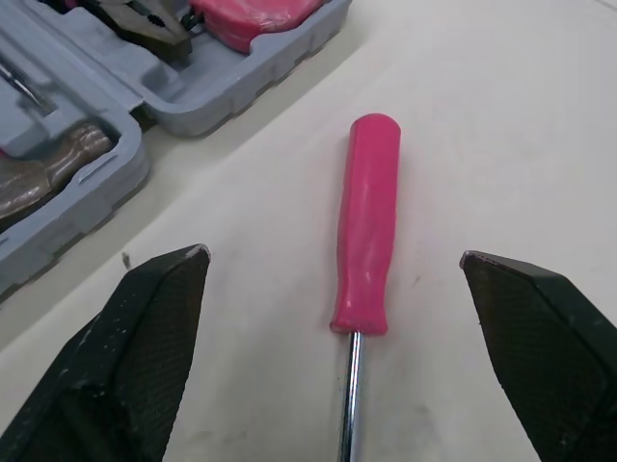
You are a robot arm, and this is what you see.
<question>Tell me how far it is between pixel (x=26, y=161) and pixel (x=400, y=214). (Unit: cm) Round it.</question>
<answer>14 centimeters</answer>
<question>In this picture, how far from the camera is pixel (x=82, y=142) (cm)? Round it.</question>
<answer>13 centimeters</answer>
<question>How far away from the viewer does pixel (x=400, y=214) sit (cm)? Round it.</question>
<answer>16 centimeters</answer>
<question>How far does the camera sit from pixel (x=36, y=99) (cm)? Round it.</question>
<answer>15 centimeters</answer>
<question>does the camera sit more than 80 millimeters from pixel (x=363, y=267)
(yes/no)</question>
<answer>yes</answer>
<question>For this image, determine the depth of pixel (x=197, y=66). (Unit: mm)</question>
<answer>172 millimeters</answer>
